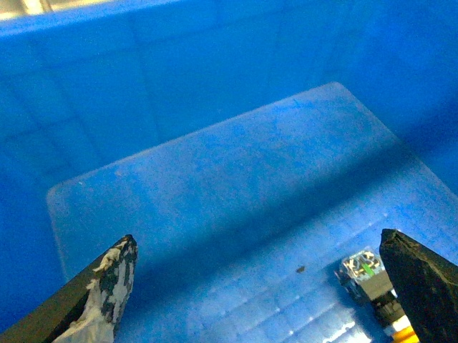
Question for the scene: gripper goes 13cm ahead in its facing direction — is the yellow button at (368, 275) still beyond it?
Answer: no
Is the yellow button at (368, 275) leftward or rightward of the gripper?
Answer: right
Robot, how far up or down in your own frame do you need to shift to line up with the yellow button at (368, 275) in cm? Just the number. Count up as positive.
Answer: -12
